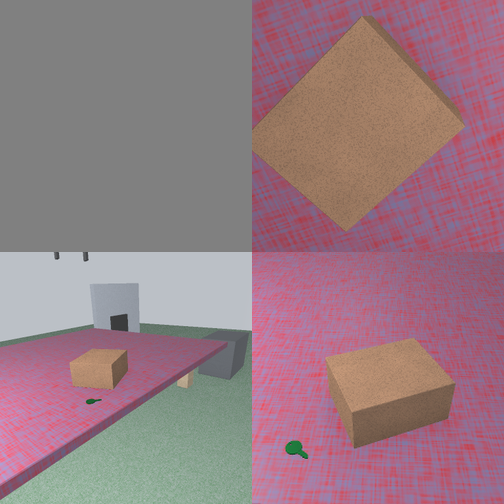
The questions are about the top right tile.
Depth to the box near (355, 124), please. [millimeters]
397 millimeters
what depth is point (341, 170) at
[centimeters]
41.2 centimeters
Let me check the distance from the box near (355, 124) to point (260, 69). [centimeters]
14.9 centimeters
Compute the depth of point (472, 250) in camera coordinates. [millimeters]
513 millimeters
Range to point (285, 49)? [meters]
0.469 meters
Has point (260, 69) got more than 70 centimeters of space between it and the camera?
no
